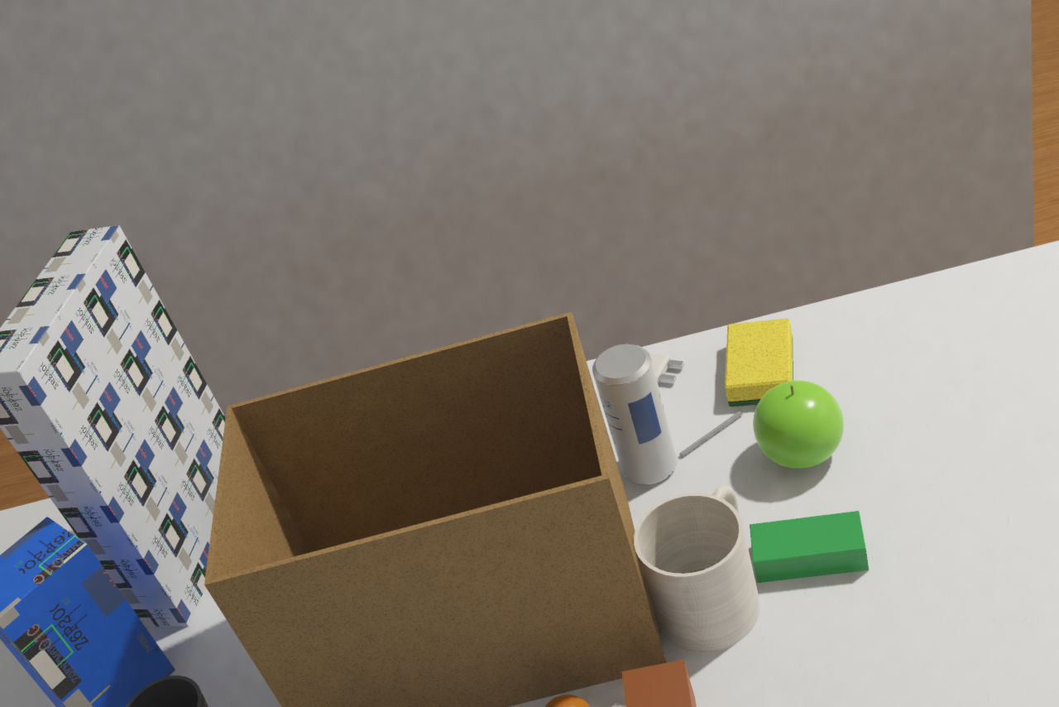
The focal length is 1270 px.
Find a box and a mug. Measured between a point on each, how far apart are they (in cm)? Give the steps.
Box: pixel (808, 546), depth: about 104.7 cm
Mug: pixel (692, 546), depth: about 107.0 cm
Offset across the image: about 9.3 cm
Depth offset = 107.0 - 104.7 = 2.3 cm
Total distance = sqrt(offset across the image^2 + depth offset^2) = sqrt(9.3^2 + 2.3^2) = 9.6 cm
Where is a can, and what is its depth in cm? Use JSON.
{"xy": [634, 413], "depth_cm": 112.4}
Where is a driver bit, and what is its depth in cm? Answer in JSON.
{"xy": [711, 434], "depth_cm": 120.9}
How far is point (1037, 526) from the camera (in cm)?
103.8
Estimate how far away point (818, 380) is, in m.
1.233
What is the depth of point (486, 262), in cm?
162.8
